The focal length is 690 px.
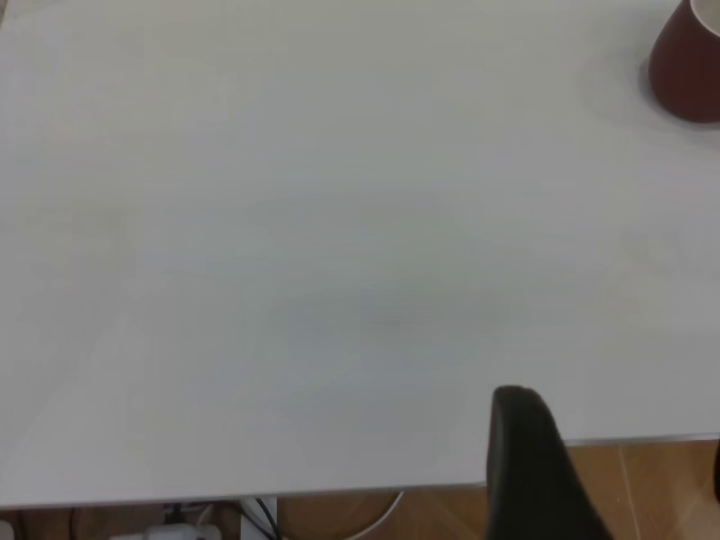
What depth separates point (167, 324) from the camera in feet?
1.594

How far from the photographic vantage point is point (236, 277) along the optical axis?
50.0 cm

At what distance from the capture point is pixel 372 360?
470 mm

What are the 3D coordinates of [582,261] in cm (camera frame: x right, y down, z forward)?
(15.4, -1.2, 49.7)

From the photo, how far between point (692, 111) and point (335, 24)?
0.979 ft

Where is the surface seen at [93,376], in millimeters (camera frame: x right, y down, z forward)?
(-186, 67, 472)

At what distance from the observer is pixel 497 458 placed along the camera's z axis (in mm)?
103

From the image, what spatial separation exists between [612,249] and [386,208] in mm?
167

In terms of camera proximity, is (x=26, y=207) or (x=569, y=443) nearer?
(x=569, y=443)

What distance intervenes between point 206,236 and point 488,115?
0.243 meters

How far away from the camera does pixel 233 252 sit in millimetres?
508

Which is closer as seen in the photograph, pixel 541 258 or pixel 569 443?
pixel 569 443

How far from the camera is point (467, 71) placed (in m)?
0.574

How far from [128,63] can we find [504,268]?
35.8cm

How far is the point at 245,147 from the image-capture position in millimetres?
547

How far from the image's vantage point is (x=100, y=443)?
45.3cm

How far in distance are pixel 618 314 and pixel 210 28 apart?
41.0 centimetres

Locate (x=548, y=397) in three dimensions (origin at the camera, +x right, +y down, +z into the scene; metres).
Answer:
(0.119, 0.079, 0.456)

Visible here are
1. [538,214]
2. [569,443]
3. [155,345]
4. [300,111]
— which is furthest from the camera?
[300,111]

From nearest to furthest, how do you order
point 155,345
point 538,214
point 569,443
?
point 569,443 → point 155,345 → point 538,214

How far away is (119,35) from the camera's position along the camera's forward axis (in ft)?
1.967

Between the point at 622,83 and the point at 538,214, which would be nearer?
the point at 538,214

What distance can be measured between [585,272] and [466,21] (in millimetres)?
250
